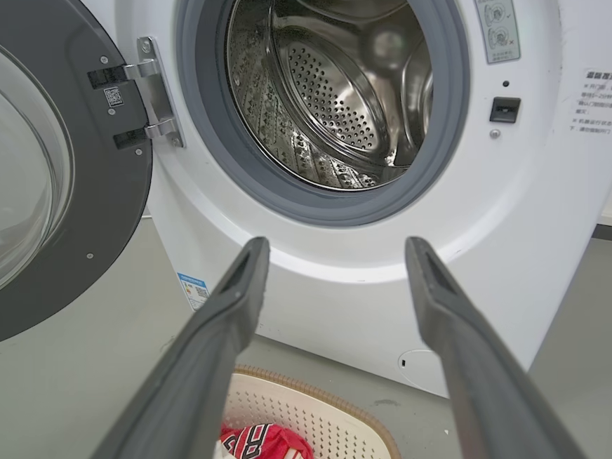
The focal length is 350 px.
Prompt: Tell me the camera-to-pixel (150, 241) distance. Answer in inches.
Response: I'd estimate 41.6 inches.

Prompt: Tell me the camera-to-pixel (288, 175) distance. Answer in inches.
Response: I'd estimate 21.0 inches.

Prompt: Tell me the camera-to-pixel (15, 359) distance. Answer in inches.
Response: I'd estimate 29.6 inches.

